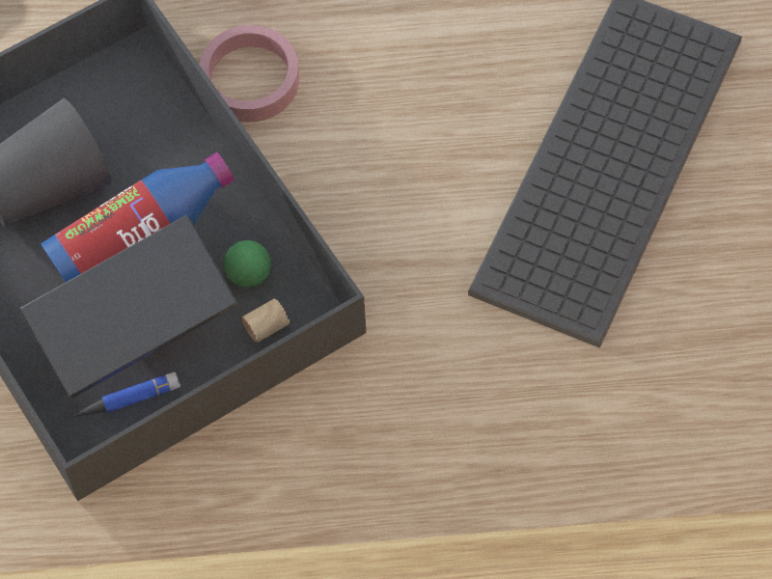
What is the Euclidean distance between the keyboard located at [605, 170] and point [34, 75] in m? Roughly is fine. -> As the crow flies, the keyboard located at [605, 170] to point [34, 75] is 0.6 metres.
What's the camera depth reading for the keyboard located at [605, 170] in m? Roughly is fine. -> Relative to the camera, the keyboard located at [605, 170] sits at a depth of 2.1 metres.
Camera-to-bottle located at [136, 215] range in m? Roughly is fine. -> Seen from the camera, the bottle located at [136, 215] lies at a depth of 2.0 metres.
How far does the box located at [129, 306] sit from the bottle located at [136, 215] in m? Roughly is fine. -> The direct distance between the bottle located at [136, 215] and the box located at [129, 306] works out to 0.1 metres.
Give the depth of the box located at [129, 306] relative to the camera. (in m) Roughly is fine. -> The camera's distance to the box located at [129, 306] comes out to 1.9 metres.
